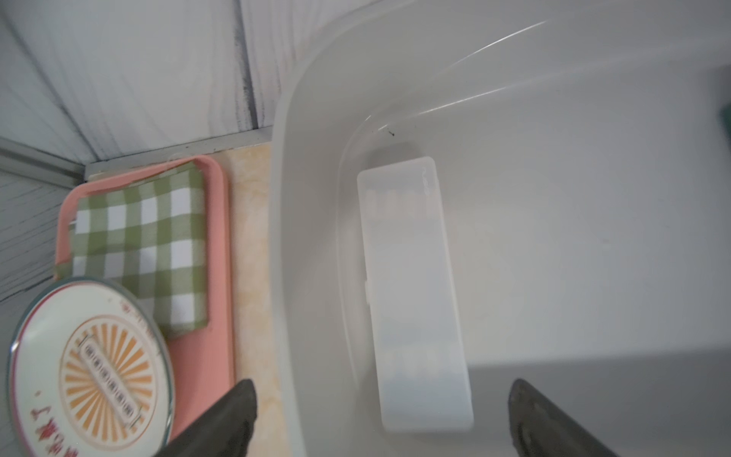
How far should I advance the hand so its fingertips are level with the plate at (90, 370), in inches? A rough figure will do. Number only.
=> 4
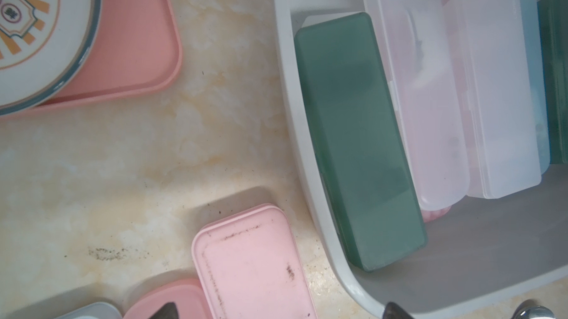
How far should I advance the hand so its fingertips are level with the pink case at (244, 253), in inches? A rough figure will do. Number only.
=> 3
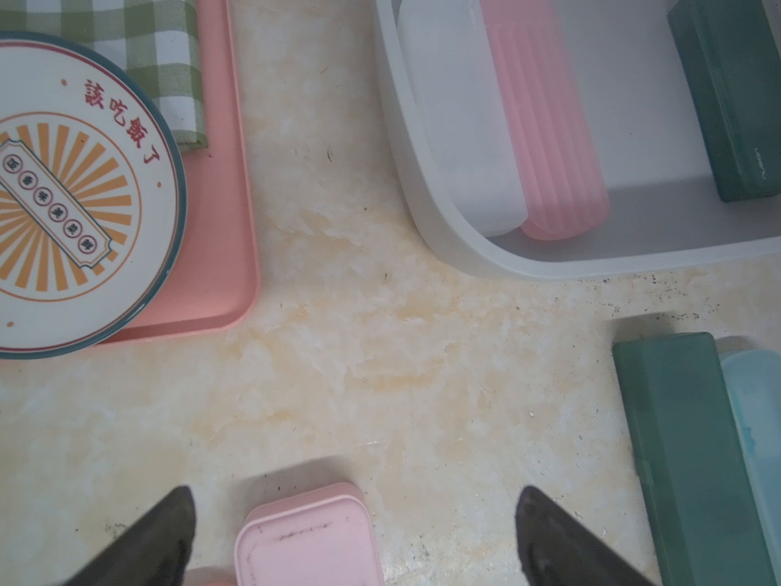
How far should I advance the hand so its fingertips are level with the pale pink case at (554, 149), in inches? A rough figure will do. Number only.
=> 9
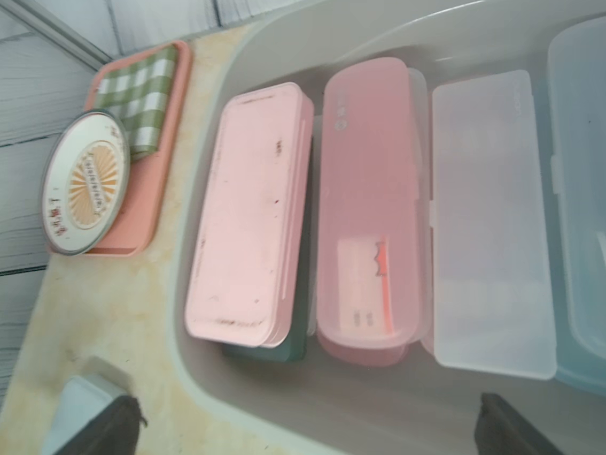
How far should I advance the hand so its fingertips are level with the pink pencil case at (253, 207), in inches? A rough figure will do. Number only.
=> 7
